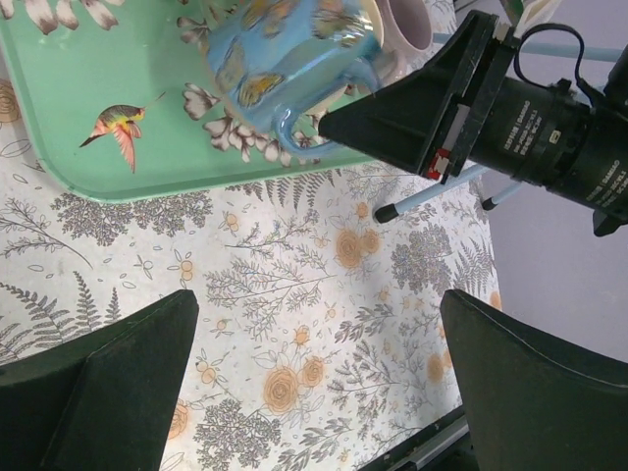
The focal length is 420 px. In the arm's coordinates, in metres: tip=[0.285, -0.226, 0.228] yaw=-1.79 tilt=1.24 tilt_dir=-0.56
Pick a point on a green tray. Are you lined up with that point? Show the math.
Green tray: pixel (84, 69)
Spot straight below the gripper: (112, 314)
Offset right in the image ≈ -0.042 m
Offset up in the image ≈ 0.176 m
Image right, in the arm's axes = (cos(yaw), sin(yaw)) = (cos(-1.79), sin(-1.79)) = (-0.217, -0.976)
Image up, in the arm's axes = (-sin(yaw), cos(yaw)) = (0.976, -0.217)
Move = offset right · image right + offset up · image up = -0.042 · (-0.217, -0.976) + 0.176 · (0.976, -0.217) = (0.181, 0.003) m
Target = tip + move = (0.285, -0.226) + (0.181, 0.003) = (0.466, -0.223) m
Distance to move = √(0.181² + 0.003²) = 0.181 m
Lined up (within 0.02 m)? 0.181 ≥ 0.02, so no
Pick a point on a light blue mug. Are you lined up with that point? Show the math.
Light blue mug: pixel (292, 48)
Spot straight below the gripper: (112, 314)
Offset right in the image ≈ 0.052 m
Offset up in the image ≈ 0.172 m
Image right, in the arm's axes = (cos(yaw), sin(yaw)) = (cos(-1.79), sin(-1.79)) = (-0.217, -0.976)
Image up, in the arm's axes = (-sin(yaw), cos(yaw)) = (0.976, -0.217)
Move = offset right · image right + offset up · image up = 0.052 · (-0.217, -0.976) + 0.172 · (0.976, -0.217) = (0.157, -0.088) m
Target = tip + move = (0.285, -0.226) + (0.157, -0.088) = (0.442, -0.314) m
Distance to move = √(0.157² + (-0.088)²) = 0.180 m
Lined up (within 0.02 m)? 0.180 ≥ 0.02, so no
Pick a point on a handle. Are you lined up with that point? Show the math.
Handle: pixel (361, 76)
Spot straight below the gripper: (112, 314)
Offset right in the image ≈ 0.090 m
Offset up in the image ≈ 0.157 m
Image right, in the arm's axes = (cos(yaw), sin(yaw)) = (cos(-1.79), sin(-1.79)) = (-0.217, -0.976)
Image up, in the arm's axes = (-sin(yaw), cos(yaw)) = (0.976, -0.217)
Move = offset right · image right + offset up · image up = 0.090 · (-0.217, -0.976) + 0.157 · (0.976, -0.217) = (0.134, -0.122) m
Target = tip + move = (0.285, -0.226) + (0.134, -0.122) = (0.419, -0.348) m
Distance to move = √(0.134² + (-0.122)²) = 0.181 m
Lined up (within 0.02 m)? 0.181 ≥ 0.02, so no
